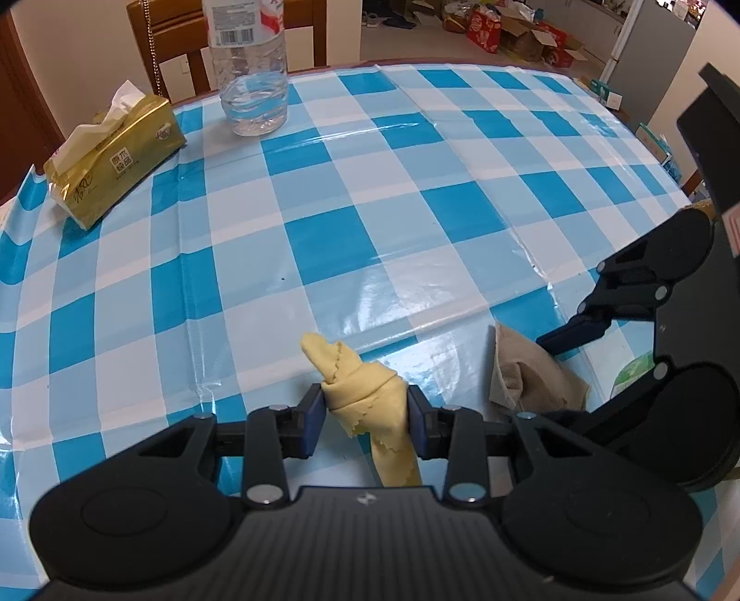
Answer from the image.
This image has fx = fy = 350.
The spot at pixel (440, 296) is 0cm above the table.
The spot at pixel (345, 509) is 13cm above the table.
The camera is 19cm above the table.
